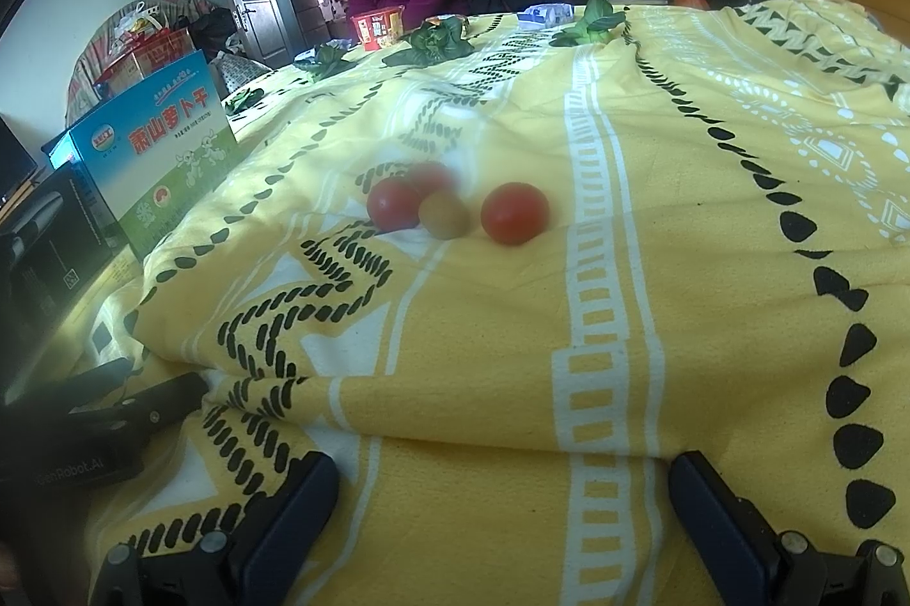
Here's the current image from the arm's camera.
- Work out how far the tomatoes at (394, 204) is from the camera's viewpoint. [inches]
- 7.1 inches
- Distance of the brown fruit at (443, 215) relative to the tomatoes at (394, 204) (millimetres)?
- 32 millimetres
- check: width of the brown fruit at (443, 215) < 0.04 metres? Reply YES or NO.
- YES
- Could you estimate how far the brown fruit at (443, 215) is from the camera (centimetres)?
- 16.8 centimetres
